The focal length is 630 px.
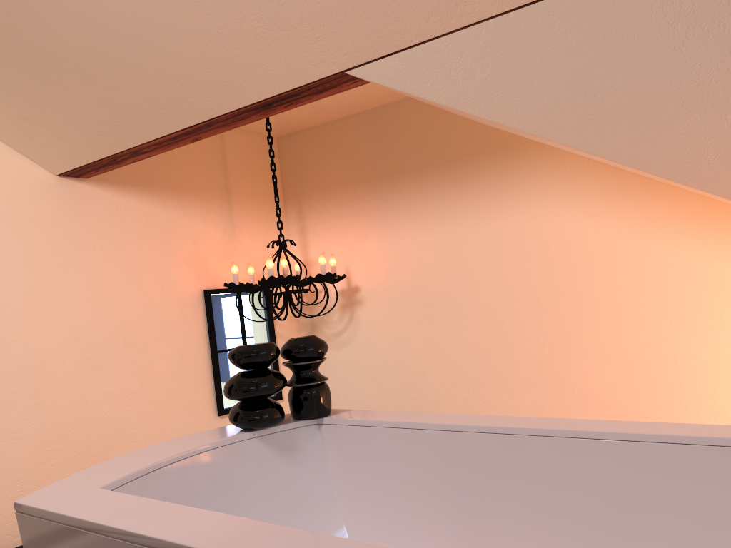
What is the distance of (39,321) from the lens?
8.17ft

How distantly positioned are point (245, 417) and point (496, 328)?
1.73 meters

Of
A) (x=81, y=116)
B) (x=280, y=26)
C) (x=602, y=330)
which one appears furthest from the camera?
(x=602, y=330)

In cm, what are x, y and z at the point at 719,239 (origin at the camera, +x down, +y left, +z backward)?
(-23, -134, -239)

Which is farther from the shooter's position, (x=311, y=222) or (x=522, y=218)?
(x=311, y=222)

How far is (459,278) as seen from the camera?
3041 millimetres

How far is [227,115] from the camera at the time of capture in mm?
2001

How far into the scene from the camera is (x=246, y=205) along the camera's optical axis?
11.3 feet

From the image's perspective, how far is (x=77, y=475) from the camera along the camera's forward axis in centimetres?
122

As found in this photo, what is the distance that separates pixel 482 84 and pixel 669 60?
1.39 feet

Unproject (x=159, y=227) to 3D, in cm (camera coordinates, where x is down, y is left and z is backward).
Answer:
(-34, 97, -298)

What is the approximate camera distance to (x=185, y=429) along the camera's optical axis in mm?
3006

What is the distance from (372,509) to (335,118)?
7.94ft

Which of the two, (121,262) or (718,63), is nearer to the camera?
(718,63)

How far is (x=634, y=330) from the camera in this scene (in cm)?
259

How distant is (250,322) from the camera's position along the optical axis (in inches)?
133

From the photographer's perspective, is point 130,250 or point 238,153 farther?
point 238,153

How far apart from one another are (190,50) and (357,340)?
76.7 inches

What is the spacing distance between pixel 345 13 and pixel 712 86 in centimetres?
85

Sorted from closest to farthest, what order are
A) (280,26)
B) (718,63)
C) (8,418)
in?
1. (718,63)
2. (280,26)
3. (8,418)

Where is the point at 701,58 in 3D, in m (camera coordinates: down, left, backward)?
(-0.51, -0.71, -1.34)

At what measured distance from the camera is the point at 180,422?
2.99 meters

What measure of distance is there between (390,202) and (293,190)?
2.22 feet
